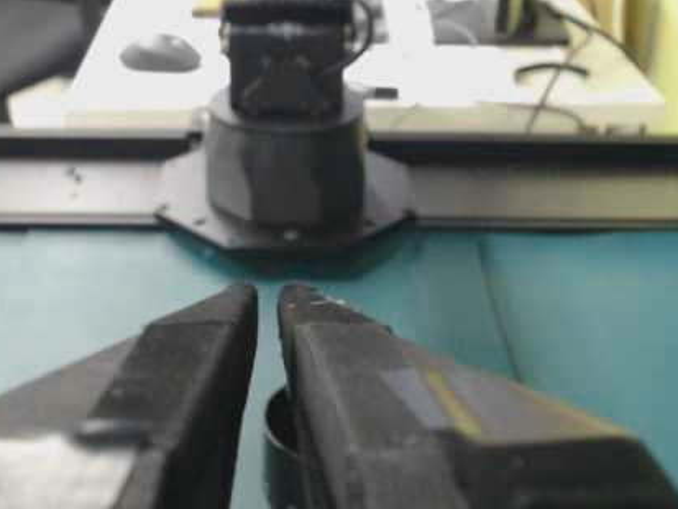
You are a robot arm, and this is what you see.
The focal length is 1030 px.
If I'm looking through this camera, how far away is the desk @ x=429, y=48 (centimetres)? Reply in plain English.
The z-distance from the camera to the desk @ x=429, y=48 is 144.2 centimeters.
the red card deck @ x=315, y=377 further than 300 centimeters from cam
I don't see the red card deck anywhere in the frame.
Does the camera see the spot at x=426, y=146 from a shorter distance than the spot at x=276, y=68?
No.
